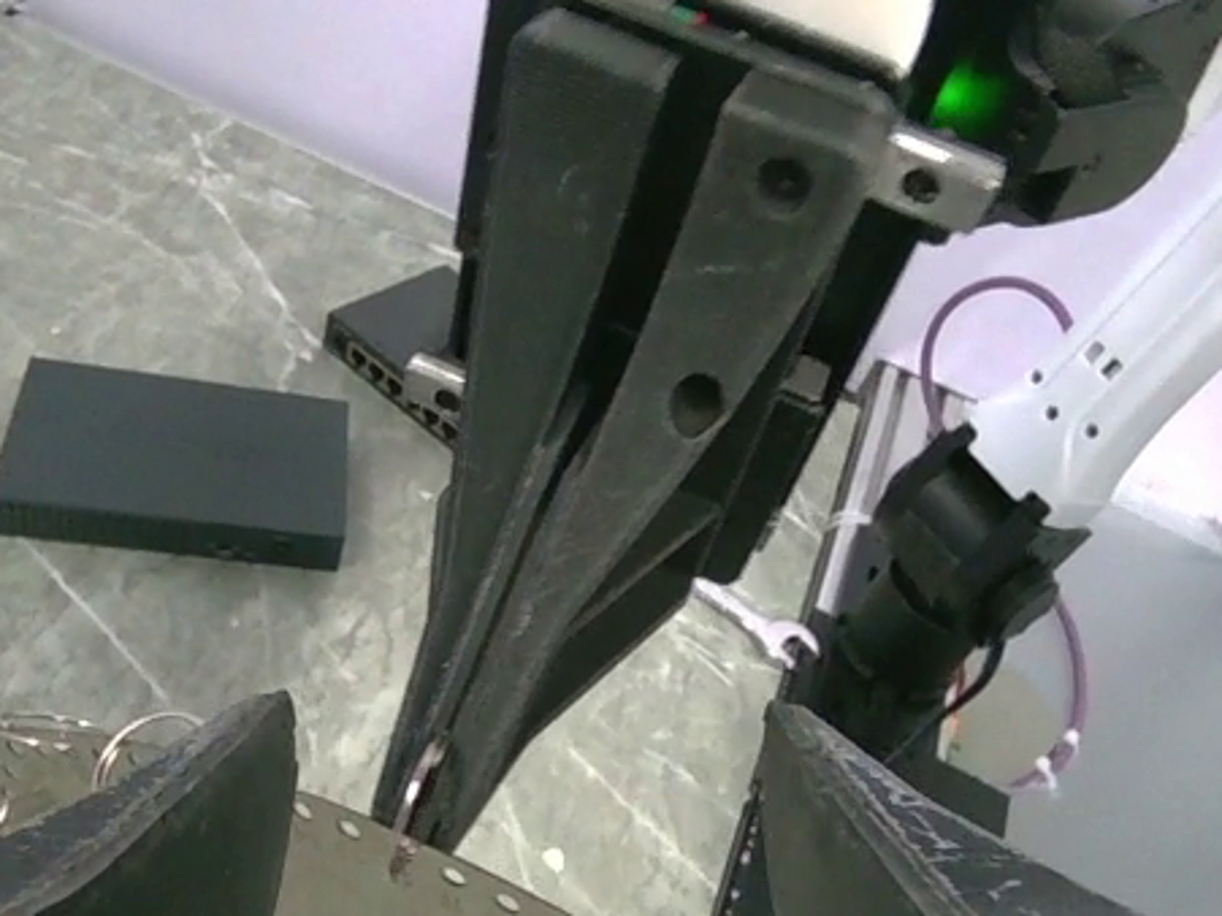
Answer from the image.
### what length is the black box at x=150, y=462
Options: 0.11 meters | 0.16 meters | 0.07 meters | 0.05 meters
0.16 meters

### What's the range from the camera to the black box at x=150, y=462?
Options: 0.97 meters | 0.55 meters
0.55 meters

